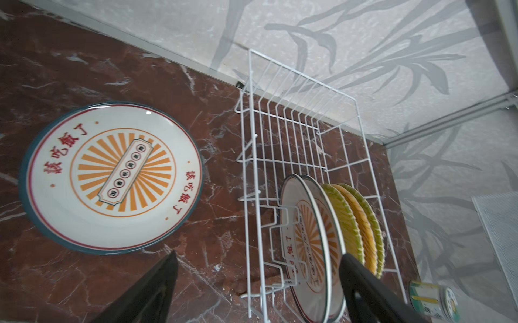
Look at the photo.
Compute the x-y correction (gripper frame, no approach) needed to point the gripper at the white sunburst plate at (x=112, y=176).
left: 20.4 centimeters and down: 4.5 centimeters
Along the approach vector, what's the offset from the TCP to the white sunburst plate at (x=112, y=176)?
15.6 centimeters
